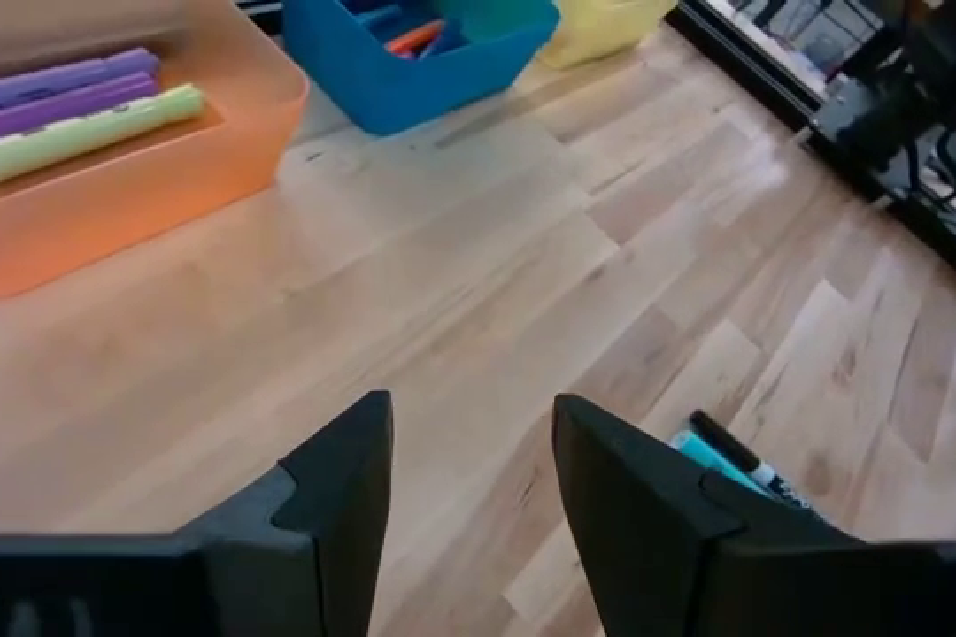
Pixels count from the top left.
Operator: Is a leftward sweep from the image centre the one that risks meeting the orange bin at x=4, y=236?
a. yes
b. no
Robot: a
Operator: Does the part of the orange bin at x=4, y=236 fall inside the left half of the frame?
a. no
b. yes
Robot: b
